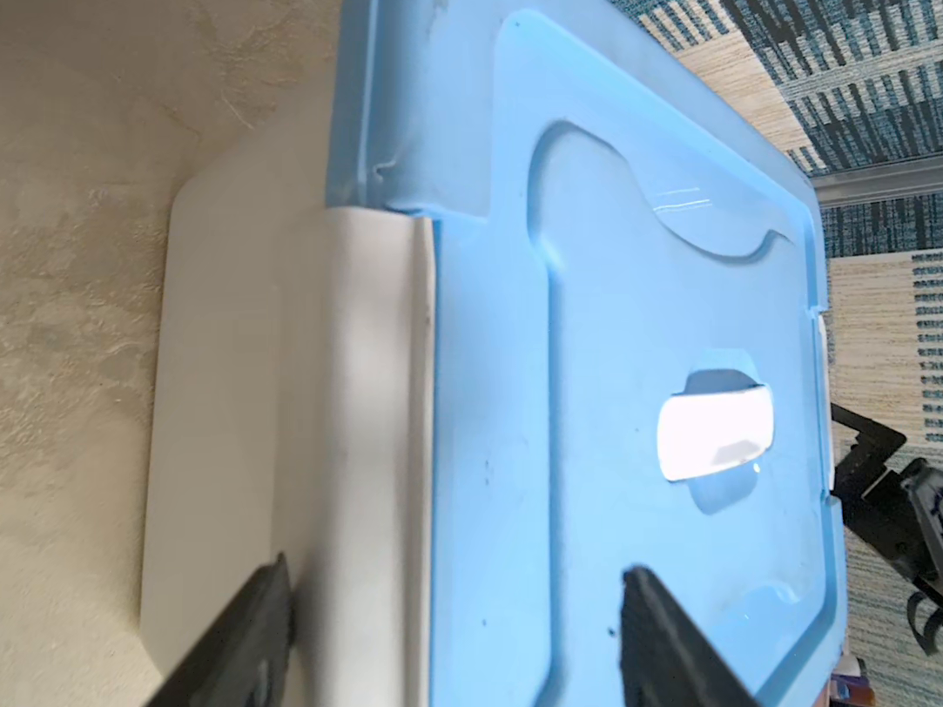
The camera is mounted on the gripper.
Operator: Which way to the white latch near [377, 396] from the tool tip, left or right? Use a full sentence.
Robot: To reach the white latch near [377, 396], the hand has to go left.
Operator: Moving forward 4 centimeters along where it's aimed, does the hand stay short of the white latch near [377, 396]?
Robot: No.
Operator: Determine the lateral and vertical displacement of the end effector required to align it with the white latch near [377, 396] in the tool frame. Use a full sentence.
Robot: In the end effector's frame, pointing the fingers straight at the white latch near [377, 396] calls for a shift of 1.2 centimeters to the left and 2.6 centimeters up.
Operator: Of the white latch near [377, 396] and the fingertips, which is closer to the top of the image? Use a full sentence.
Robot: The white latch near [377, 396] is closer to the top edge than the fingertips.
